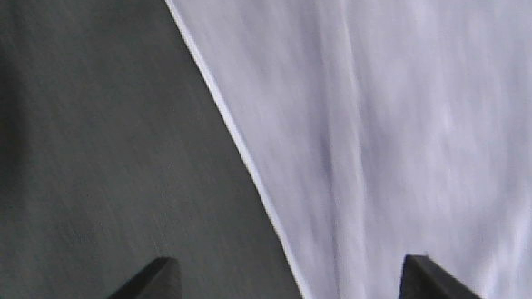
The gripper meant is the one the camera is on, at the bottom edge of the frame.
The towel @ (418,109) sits 300mm from the camera.
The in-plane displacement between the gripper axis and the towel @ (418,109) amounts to 89mm right and 5mm up.
